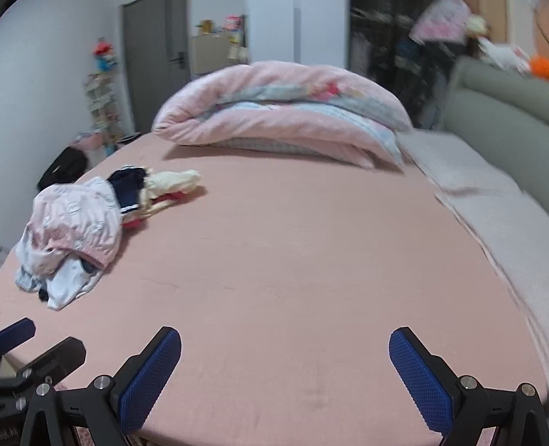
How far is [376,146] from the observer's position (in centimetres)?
81.3

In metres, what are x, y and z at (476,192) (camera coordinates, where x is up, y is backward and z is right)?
(0.152, -0.753, 0.785)

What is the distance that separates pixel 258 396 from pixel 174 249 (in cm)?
35.7

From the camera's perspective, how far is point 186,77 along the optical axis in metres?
2.149

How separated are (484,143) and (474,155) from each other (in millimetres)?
120

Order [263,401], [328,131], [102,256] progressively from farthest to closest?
[328,131] > [102,256] > [263,401]

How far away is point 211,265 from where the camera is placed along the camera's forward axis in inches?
18.81

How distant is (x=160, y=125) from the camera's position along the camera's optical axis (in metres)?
0.841

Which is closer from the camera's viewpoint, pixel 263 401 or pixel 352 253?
pixel 263 401

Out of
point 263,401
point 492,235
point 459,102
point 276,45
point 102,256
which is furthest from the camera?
point 276,45

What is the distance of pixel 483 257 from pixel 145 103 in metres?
3.000

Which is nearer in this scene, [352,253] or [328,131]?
[352,253]

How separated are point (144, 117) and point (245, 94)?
2.172 metres

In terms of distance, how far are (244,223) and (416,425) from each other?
53.7 centimetres

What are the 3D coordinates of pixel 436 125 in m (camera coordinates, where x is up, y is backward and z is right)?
(0.658, -1.283, 1.008)

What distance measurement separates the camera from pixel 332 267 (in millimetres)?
481

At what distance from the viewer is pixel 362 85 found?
0.814 meters

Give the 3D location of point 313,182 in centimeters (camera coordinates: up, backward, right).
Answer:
(12.8, -78.6, 12.2)

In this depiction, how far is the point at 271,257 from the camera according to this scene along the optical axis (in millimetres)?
501

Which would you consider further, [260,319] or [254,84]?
[254,84]

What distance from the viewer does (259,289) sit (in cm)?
43.1

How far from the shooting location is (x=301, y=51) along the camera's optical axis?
1.641 metres

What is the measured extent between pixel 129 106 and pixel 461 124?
2.973 meters
